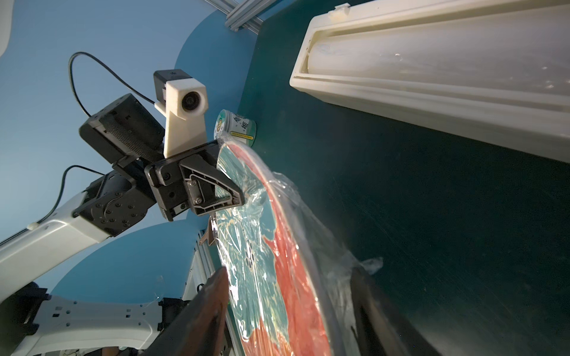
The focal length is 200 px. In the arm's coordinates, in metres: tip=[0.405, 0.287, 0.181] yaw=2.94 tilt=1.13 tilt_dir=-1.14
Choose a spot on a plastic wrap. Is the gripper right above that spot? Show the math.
Plastic wrap: pixel (280, 307)
Going straight down, the gripper lands at: (420, 269)
Gap right in the image: about -0.031 m
Gap up in the image: about -0.017 m
Image right, in the arm's axes = (cos(yaw), sin(yaw)) = (cos(2.94), sin(2.94)) = (-0.980, 0.200)
Image up, in the arm's axes = (-sin(yaw), cos(yaw)) = (-0.200, -0.980)
Move = gap right * image right + gap up * image up = -0.031 * (-0.980, 0.200) + (-0.017) * (-0.200, -0.980) = (0.034, 0.010) m
Target = tip + move = (0.405, 0.287) + (0.034, 0.010) = (0.439, 0.297) m
Distance to move = sqrt(0.034^2 + 0.010^2) = 0.035 m
Lined up (within 0.02 m)? 0.035 >= 0.02, so no
